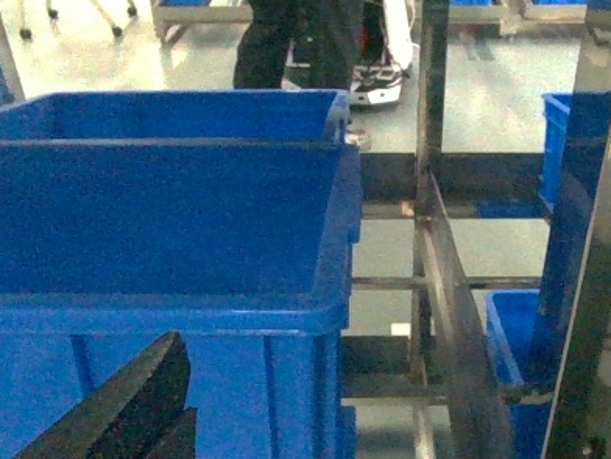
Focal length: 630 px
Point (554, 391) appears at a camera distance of 24.1 centimetres.
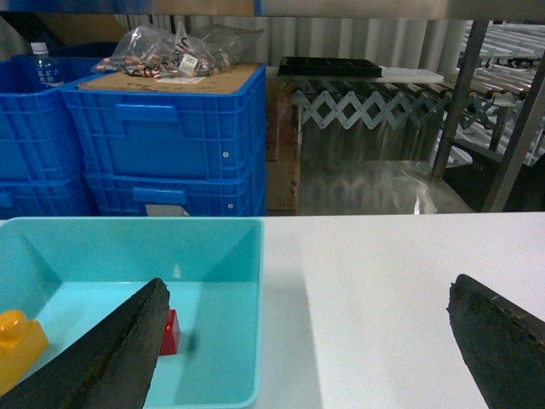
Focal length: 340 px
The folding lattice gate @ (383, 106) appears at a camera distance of 148.4 centimetres.
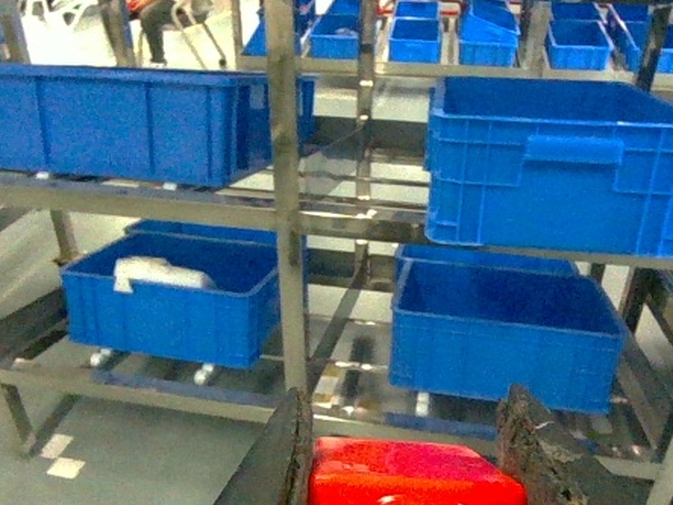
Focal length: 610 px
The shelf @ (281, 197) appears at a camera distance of 91.8 centimetres.
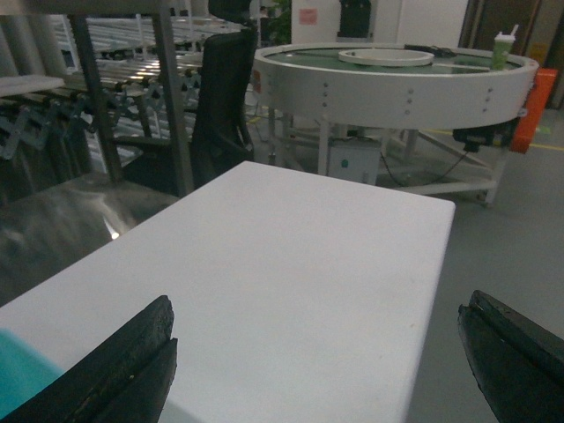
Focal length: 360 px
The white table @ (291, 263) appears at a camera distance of 53.6 centimetres.
